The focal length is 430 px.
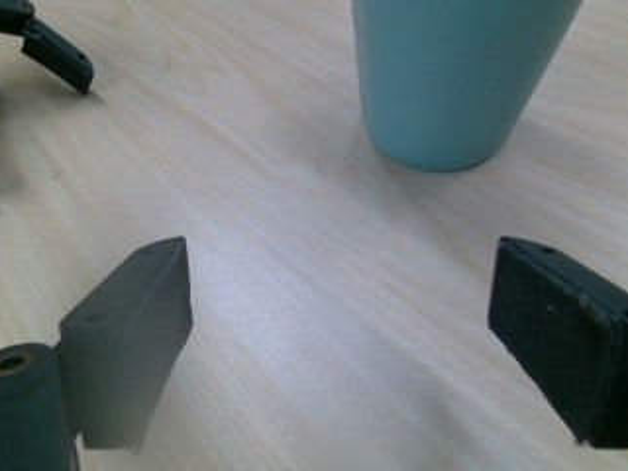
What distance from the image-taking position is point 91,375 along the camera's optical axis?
2.55 inches

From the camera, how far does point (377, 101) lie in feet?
0.59

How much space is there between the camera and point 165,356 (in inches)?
3.23

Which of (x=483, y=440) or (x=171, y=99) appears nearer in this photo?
(x=483, y=440)

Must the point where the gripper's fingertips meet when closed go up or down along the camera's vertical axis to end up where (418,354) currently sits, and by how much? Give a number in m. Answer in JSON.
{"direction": "down", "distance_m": 0.034}

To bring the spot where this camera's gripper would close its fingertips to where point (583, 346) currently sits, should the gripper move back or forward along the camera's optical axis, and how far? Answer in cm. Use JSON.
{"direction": "back", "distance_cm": 4.1}

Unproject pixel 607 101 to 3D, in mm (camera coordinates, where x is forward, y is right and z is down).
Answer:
(216, 147, -68)

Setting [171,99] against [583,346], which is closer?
[583,346]

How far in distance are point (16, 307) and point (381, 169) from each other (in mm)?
165

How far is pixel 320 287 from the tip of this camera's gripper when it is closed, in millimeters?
53

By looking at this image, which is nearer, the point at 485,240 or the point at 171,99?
the point at 485,240

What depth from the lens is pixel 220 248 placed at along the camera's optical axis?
0.18 meters

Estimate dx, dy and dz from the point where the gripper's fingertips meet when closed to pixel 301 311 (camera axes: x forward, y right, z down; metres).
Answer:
(0.046, -0.011, 0.022)

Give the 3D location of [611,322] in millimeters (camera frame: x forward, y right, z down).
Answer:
(66, 46, 13)

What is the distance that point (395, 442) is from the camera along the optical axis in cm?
13.1

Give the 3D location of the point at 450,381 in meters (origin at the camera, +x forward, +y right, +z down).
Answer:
(0.141, 0.045, 0.048)

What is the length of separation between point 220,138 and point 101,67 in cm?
11.4

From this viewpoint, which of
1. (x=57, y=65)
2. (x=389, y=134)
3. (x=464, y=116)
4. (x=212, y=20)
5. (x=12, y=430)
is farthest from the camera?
(x=212, y=20)

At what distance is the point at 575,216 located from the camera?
0.18m

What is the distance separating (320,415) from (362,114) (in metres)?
0.14

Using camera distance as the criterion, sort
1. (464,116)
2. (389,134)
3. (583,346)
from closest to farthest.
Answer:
(583,346) < (464,116) < (389,134)

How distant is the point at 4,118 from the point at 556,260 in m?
0.28

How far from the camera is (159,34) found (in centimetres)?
28.6

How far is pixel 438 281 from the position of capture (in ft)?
0.53

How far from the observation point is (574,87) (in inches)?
8.83

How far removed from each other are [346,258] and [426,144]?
59 mm

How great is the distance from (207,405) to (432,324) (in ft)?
0.27
